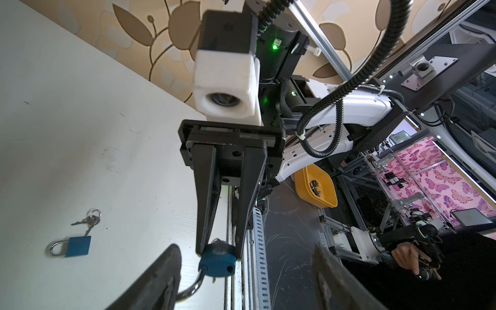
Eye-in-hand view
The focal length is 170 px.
Input: Width across the blue padlock at (217, 258), please. Report lengths in centimetres. Digits only.
Output: 2.4
Input: which one closer to camera, the blue padlock at (217, 258) or the yellow bin?
Output: blue padlock
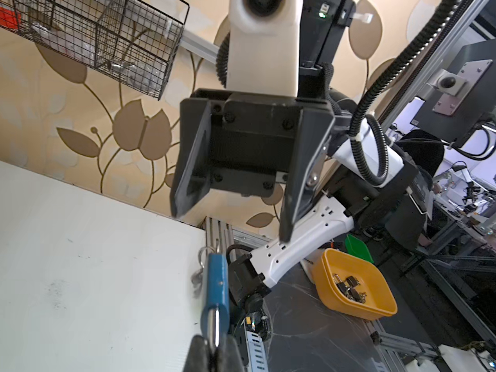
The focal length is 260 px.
Input: Width across the yellow bin, please. Report lengths in centimetres. Digits only.
Output: 25.7
